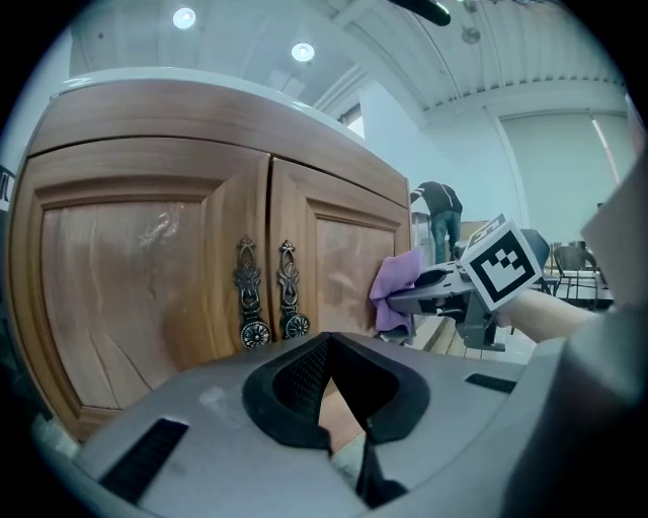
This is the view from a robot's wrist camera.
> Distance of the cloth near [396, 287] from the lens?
20.4 cm
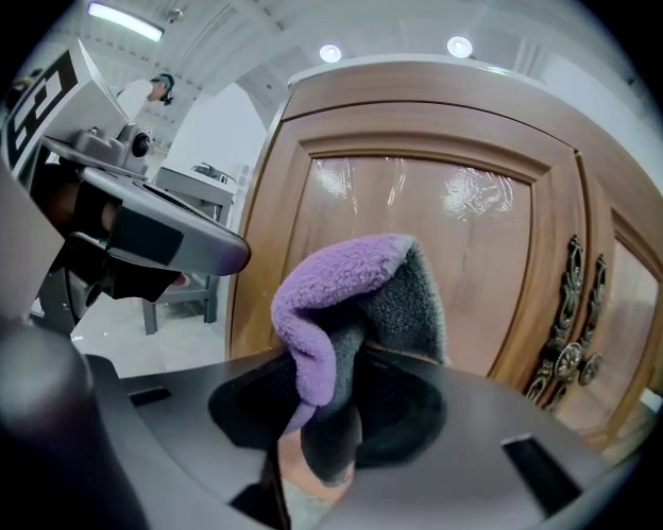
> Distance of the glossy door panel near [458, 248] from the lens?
8.1 cm
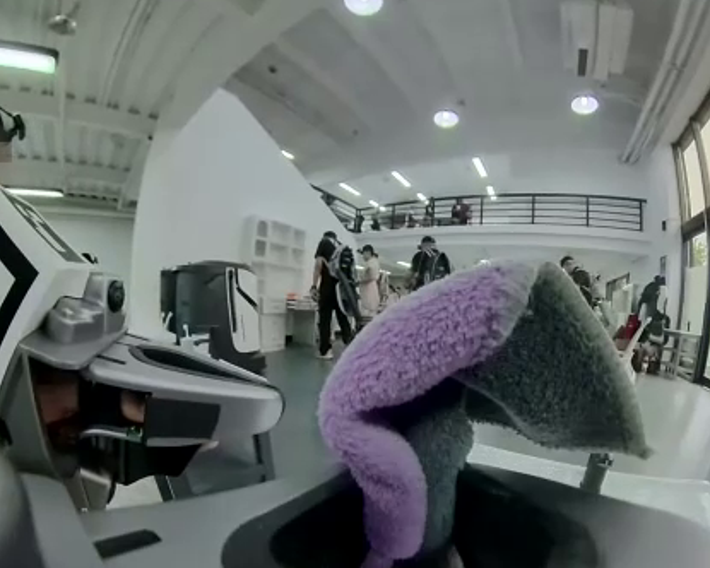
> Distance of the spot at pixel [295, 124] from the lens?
548.0 cm
